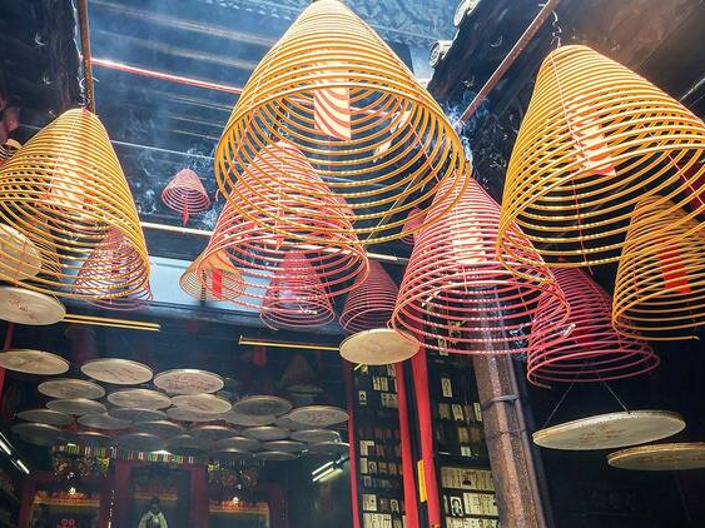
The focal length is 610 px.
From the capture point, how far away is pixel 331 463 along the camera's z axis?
1143cm

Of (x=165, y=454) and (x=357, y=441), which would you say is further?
(x=165, y=454)

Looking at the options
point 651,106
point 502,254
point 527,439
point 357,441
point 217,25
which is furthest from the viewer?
point 357,441

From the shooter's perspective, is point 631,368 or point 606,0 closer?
point 606,0

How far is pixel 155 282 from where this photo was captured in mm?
5781

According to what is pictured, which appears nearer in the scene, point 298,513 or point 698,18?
point 698,18

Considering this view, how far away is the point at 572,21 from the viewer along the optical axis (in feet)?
11.4

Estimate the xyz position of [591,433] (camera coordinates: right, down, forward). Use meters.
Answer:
(1.30, 0.92, 3.26)

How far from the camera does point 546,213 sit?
4905 millimetres

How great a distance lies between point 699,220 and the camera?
12.0ft

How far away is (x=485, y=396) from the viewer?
13.9 feet

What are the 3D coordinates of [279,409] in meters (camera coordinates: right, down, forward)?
(-0.88, 1.76, 7.36)

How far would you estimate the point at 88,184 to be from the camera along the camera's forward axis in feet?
7.61

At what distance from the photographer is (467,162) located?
1.68 meters

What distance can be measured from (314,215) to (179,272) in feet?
12.9

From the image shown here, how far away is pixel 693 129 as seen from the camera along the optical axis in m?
1.54

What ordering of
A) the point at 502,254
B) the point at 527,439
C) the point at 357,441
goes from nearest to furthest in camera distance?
the point at 502,254 < the point at 527,439 < the point at 357,441

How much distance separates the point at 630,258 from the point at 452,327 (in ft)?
3.12

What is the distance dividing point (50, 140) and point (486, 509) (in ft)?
16.7

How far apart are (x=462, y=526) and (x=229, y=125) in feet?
16.8

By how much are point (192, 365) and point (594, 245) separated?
522 centimetres

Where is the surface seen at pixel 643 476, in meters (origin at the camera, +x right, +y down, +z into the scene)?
(2.20, 1.61, 4.55)

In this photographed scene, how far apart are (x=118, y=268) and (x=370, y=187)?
2976 mm
